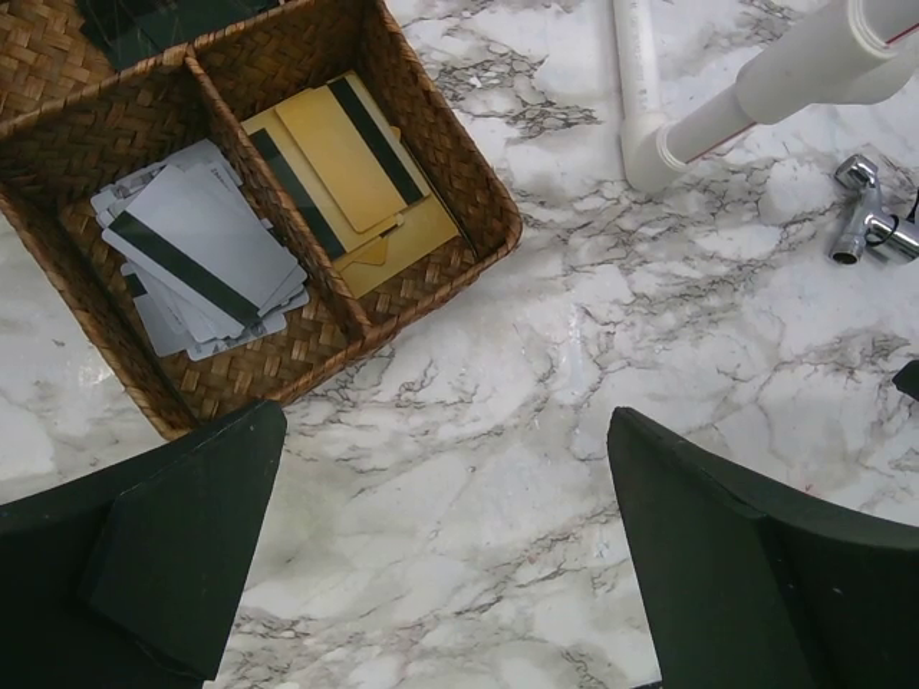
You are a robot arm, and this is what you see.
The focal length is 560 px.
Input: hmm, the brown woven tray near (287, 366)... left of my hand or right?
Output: Left.
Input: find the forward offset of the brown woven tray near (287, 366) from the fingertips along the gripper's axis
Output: About 4.5 inches.
